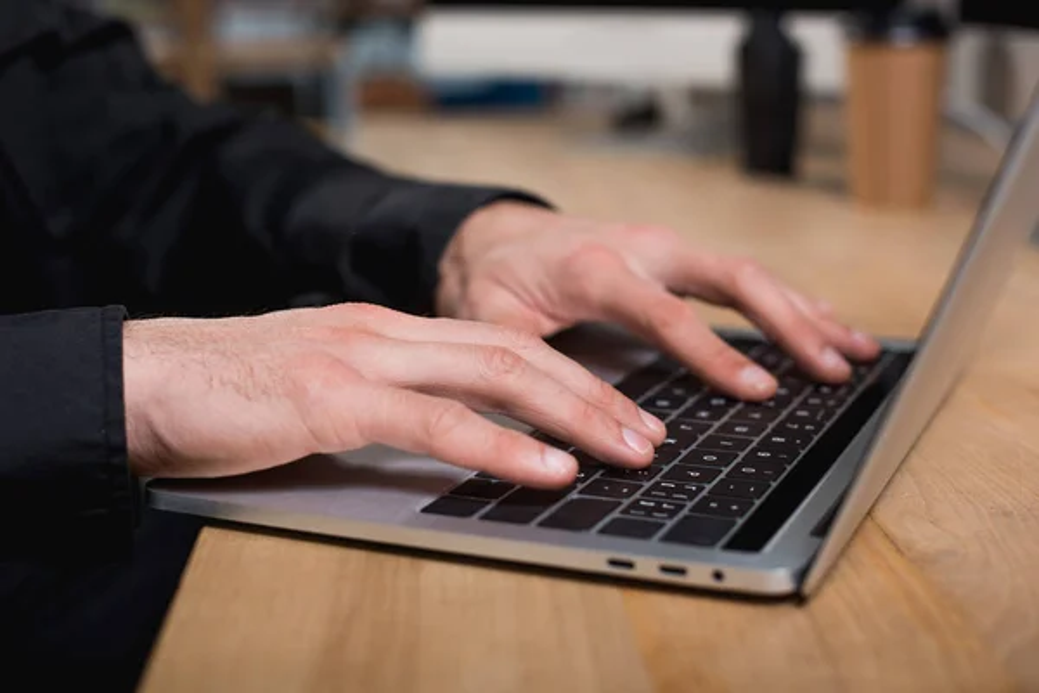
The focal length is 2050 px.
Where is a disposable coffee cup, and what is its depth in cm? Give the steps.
Pixel: (896, 106)
Edge pixels: (890, 207), (899, 11)
Size in the image = √((899 - 890)² + (207 - 11)²) = 196 px
Actual size ≈ 14.3 cm
Depth = focal length · actual size / size in the image = 2050 · 14.3 / 196 = 149.6 cm
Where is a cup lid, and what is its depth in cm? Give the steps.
Pixel: (897, 26)
Edge pixels: (845, 26), (948, 25)
Size in the image = √((948 - 845)² + (26 - 25)²) = 103 px
Actual size ≈ 7.4 cm
Depth = focal length · actual size / size in the image = 2050 · 7.4 / 103 = 147.3 cm
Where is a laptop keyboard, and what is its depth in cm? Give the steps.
Pixel: (690, 458)
Edge pixels: (423, 510), (890, 368)
Size in the image = √((890 - 423)² + (510 - 368)²) = 488 px
Actual size ≈ 20.8 cm
Depth = focal length · actual size / size in the image = 2050 · 20.8 / 488 = 87.4 cm
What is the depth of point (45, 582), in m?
0.95
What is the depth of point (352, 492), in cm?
86.0
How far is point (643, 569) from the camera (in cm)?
80.1
